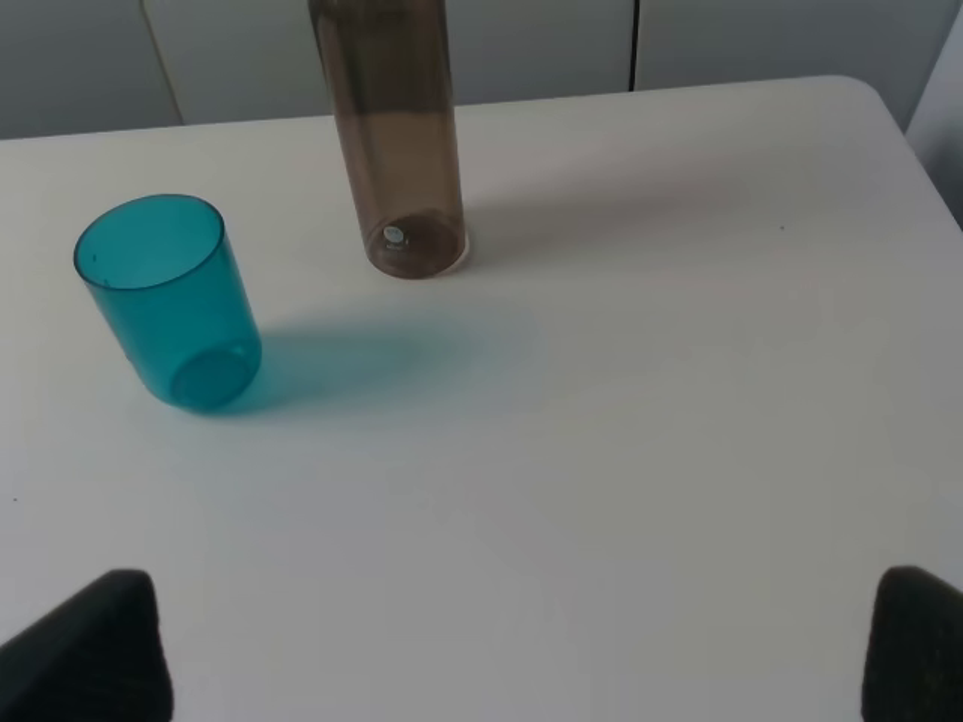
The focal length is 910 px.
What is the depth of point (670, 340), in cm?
51.0
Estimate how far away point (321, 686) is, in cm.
38.4
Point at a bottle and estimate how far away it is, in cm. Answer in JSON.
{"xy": [382, 48], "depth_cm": 43.1}
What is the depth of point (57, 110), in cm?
81.0
